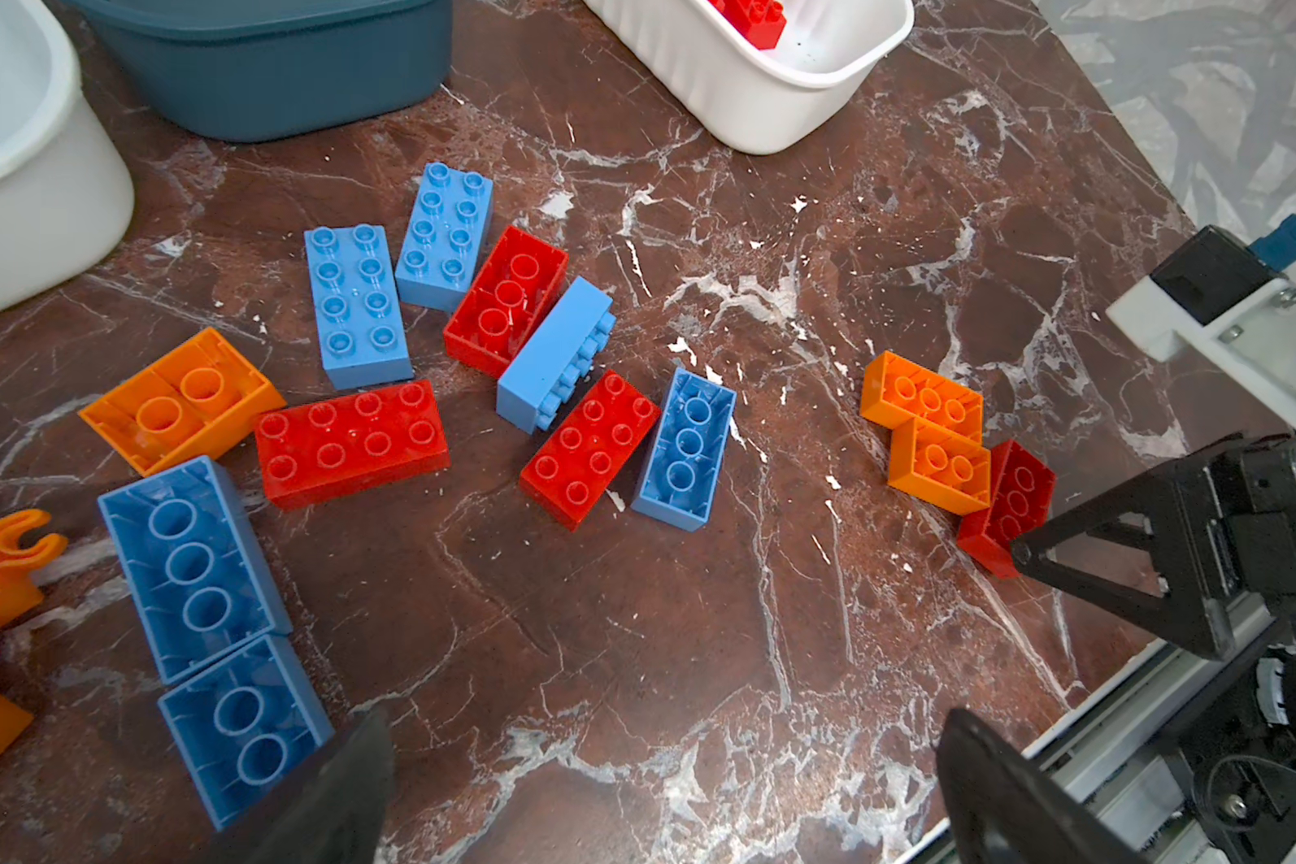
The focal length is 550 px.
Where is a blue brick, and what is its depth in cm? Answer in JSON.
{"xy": [206, 600], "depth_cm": 18.2}
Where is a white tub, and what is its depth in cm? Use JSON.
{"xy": [23, 214], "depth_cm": 18.4}
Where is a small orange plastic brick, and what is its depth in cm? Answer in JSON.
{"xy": [185, 410], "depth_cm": 19.9}
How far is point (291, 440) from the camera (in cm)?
20.8
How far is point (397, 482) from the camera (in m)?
0.231
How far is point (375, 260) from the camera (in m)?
0.236
